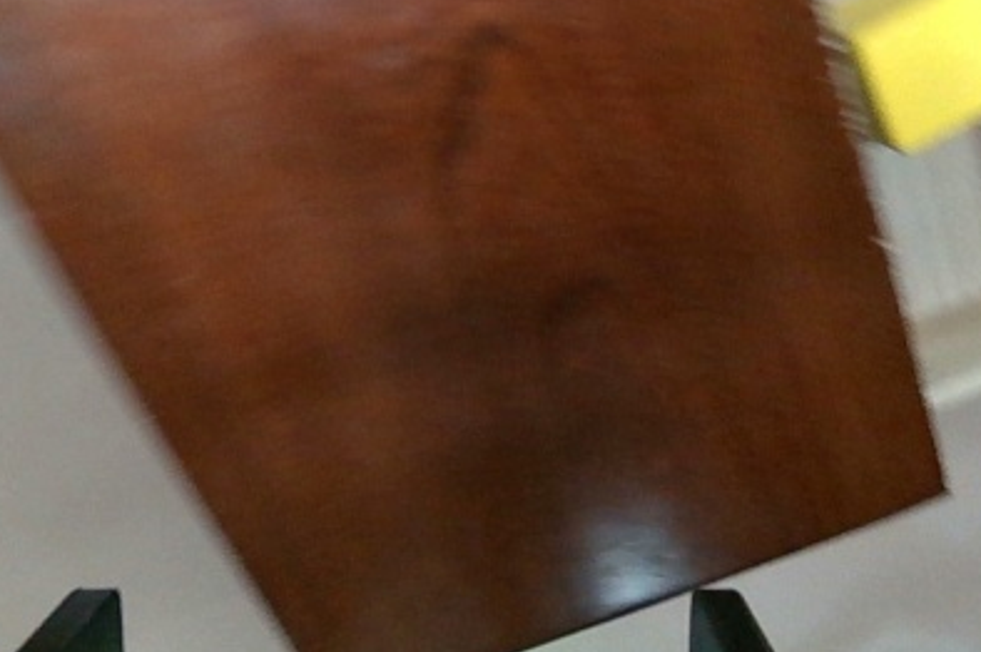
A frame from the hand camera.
- how far do my fingers have to go to hit the yellow block, each way
[a] left: 18.0 centimetres / up: 12.5 centimetres / forward: 20.3 centimetres [b] right: 18.0 centimetres / down: 12.5 centimetres / forward: 20.3 centimetres [c] left: 18.0 centimetres / down: 12.5 centimetres / forward: 20.3 centimetres [d] right: 18.0 centimetres / up: 12.5 centimetres / forward: 20.3 centimetres
- d
